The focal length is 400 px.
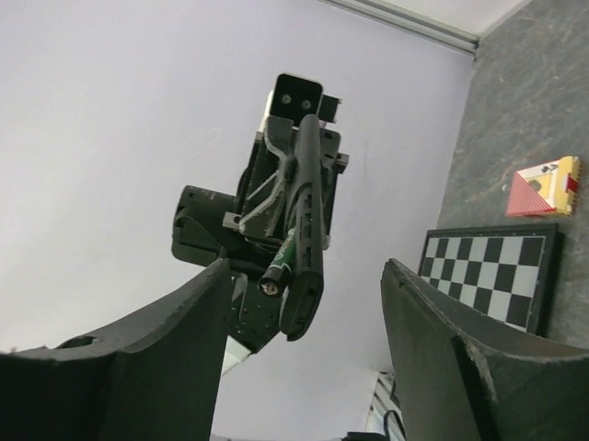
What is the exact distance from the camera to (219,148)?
2.572 feet

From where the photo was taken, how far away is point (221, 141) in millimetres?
784

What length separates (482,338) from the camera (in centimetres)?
7.5

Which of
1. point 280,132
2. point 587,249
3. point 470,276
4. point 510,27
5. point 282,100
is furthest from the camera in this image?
point 510,27

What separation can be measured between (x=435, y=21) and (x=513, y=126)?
352 millimetres

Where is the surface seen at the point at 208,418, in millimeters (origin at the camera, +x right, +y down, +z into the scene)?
(-24, 57, 114)

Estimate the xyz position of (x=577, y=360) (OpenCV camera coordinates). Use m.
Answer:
(0.031, 0.015, 0.041)

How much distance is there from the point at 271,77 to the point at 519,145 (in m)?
0.473

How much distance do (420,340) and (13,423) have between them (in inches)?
3.16

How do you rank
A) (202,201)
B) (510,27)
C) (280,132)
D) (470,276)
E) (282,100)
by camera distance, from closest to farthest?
(280,132) → (282,100) → (202,201) → (470,276) → (510,27)

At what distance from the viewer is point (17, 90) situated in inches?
29.38

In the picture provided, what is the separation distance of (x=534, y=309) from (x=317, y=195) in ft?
1.207

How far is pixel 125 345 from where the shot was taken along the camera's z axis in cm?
7.2

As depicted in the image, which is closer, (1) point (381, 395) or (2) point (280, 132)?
(2) point (280, 132)

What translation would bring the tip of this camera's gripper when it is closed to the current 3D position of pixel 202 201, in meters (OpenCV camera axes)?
(-0.089, -0.035, 0.219)

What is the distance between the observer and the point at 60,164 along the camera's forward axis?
75.1cm

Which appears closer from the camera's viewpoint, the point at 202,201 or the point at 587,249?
the point at 202,201

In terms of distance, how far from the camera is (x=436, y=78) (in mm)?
835

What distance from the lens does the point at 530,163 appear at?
526 millimetres

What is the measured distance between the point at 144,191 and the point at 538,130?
2.184 feet

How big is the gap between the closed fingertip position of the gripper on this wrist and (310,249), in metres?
0.007

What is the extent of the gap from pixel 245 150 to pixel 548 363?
0.772m

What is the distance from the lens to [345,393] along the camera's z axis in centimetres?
81.5

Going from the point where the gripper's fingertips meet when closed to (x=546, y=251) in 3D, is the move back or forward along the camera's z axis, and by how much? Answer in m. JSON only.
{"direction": "forward", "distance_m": 0.280}

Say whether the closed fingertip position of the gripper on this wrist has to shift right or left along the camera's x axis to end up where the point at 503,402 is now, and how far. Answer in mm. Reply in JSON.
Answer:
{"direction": "right", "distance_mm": 25}

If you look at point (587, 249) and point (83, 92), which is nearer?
point (587, 249)

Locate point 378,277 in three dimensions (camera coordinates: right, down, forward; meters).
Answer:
(0.176, 0.118, 0.821)
